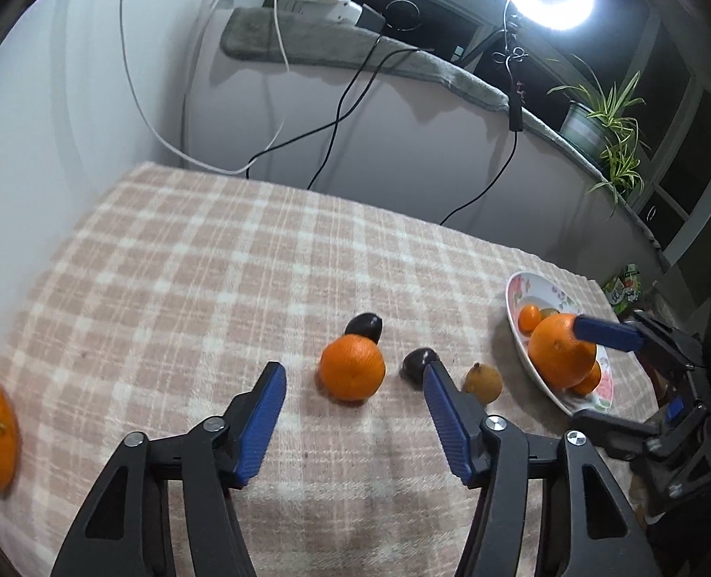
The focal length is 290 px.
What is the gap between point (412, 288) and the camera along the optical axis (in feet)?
0.804

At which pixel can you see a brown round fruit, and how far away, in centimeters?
[483, 382], 17.7 centimeters

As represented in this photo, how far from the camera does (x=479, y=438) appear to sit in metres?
0.070

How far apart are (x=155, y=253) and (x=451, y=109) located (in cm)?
42.9

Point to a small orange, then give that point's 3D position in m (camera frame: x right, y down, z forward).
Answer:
[352,373], at (-0.002, 0.044, 0.145)

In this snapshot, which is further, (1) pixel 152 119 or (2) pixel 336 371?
(1) pixel 152 119

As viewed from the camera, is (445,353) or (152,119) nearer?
(445,353)

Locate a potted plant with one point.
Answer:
(596,117)

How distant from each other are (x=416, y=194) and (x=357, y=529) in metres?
0.482

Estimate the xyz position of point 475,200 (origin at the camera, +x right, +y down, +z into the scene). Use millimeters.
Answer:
(222, -165, 490)

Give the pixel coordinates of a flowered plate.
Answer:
(540,286)

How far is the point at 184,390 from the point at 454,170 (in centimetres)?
48.6

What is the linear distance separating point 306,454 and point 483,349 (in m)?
0.170

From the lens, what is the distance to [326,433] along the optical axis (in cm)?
14.3

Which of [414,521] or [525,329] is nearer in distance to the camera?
[414,521]

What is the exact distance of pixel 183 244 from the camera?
19.4 cm

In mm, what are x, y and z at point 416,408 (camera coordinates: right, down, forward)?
(39, 77, 171)

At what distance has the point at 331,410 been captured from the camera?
0.154m

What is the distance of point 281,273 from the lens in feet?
0.683

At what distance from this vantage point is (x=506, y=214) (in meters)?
0.519

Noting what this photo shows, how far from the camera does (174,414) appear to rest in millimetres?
117
